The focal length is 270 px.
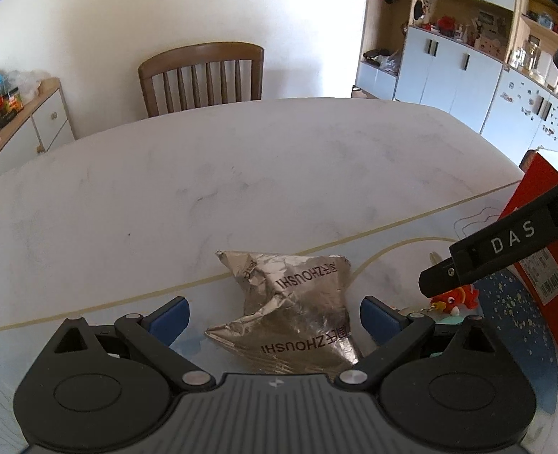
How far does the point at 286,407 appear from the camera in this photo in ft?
0.16

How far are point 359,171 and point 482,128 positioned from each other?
2.01 meters

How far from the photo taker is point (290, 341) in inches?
4.67

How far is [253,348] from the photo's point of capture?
0.12m

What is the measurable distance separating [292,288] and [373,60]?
301.9cm

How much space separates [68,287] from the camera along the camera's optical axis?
0.523 feet

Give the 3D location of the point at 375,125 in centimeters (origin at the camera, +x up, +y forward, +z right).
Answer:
(15.3, 36.8, 14.5)

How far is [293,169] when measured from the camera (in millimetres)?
271

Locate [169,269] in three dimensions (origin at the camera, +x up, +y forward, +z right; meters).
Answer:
(-0.030, 0.181, -0.079)

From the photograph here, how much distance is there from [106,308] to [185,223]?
0.307 feet

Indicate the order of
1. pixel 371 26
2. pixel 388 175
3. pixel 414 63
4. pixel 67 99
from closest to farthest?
pixel 388 175 < pixel 67 99 < pixel 414 63 < pixel 371 26

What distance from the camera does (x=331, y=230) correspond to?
0.21m

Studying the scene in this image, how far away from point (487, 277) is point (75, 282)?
350 mm

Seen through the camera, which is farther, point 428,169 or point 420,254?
point 428,169

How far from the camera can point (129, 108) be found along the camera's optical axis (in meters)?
0.84

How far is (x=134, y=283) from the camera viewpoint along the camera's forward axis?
17.0cm

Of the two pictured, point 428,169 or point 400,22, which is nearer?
point 428,169

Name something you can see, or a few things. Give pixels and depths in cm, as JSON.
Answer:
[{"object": "silver foil packet", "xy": [296, 304], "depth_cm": 12.1}, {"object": "wooden chair", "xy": [202, 53], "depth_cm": 76.2}]
